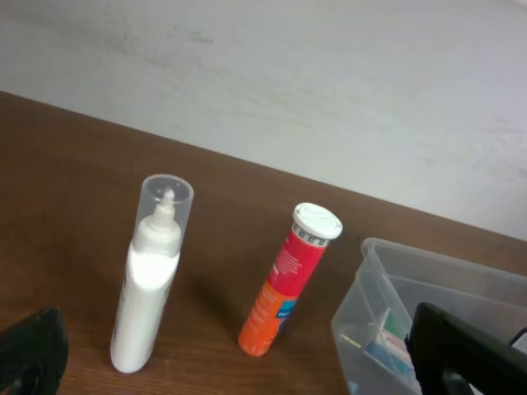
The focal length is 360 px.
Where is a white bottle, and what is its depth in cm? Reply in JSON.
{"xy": [168, 193], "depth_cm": 20.0}
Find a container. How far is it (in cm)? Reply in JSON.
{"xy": [407, 275], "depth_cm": 32.7}
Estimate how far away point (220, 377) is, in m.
0.269
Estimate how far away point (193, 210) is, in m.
0.450
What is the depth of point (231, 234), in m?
0.431
